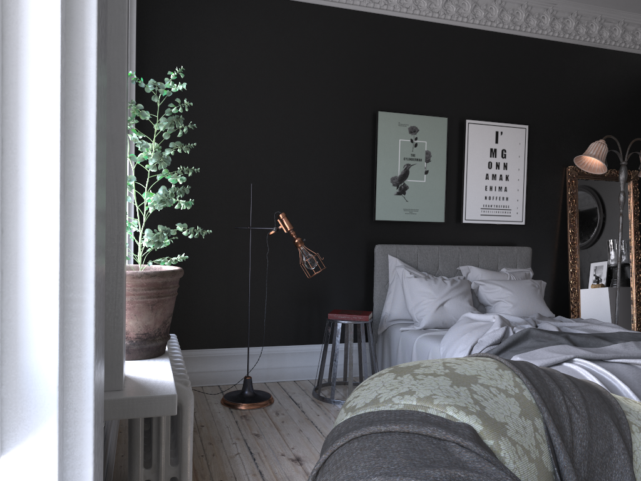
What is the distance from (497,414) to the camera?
1.02 m

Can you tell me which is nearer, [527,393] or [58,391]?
[58,391]

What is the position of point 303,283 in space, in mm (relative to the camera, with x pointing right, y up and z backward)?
(-157, -301, -5251)

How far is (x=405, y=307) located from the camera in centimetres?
511

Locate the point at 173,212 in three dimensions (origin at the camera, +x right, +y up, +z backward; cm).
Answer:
(-129, 35, -486)

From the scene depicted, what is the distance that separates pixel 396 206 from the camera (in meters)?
5.45

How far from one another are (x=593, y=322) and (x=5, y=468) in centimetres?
496

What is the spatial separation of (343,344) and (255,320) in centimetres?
91

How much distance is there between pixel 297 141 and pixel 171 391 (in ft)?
12.3

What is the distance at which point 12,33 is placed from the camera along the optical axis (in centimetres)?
55

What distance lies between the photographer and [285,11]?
200 inches

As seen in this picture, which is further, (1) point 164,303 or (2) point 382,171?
(2) point 382,171

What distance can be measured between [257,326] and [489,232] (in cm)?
263

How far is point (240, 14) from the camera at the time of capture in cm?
496

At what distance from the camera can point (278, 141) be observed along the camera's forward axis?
16.8 ft

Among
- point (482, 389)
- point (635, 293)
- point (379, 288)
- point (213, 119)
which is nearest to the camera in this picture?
point (482, 389)

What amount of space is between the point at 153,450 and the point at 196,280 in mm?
2855

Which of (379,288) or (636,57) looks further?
(636,57)

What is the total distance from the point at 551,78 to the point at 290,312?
3.78 m

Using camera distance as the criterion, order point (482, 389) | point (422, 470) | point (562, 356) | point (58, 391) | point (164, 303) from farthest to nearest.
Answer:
point (562, 356) > point (164, 303) > point (482, 389) > point (422, 470) > point (58, 391)

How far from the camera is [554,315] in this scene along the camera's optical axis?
5.17 meters

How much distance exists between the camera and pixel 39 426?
57 centimetres

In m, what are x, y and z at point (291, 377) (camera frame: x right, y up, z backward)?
(-0.27, -1.18, -5.21)
